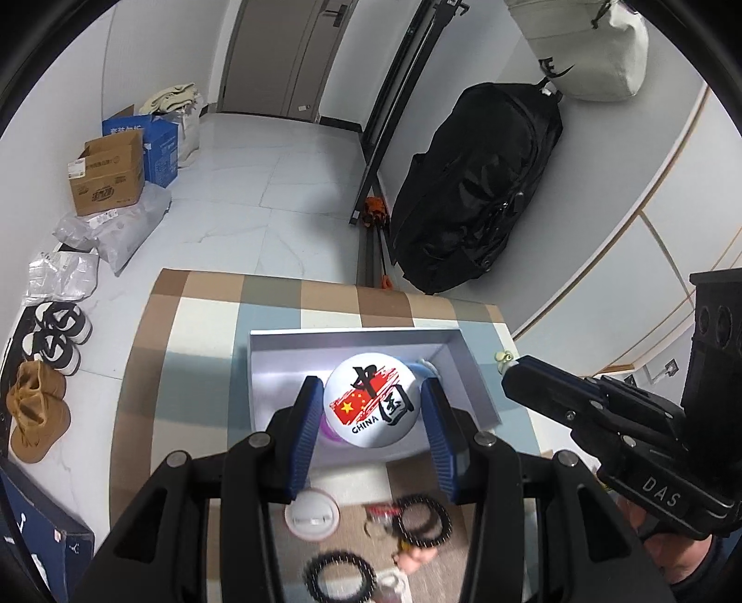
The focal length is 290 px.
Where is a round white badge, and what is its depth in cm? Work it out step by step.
Pixel: (372, 394)
Edge pixels: (371, 352), (371, 447)
Apparent size = 447 - 352 = 95 px
Real size ≈ 4.1 cm
Depth = focal length × real size / apparent size = 290 × 4.1 / 95 = 12.5 cm
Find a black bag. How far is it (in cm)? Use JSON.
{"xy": [462, 197], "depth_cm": 42.6}
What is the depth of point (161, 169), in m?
0.828
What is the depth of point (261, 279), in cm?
29.3
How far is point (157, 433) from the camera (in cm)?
16.3
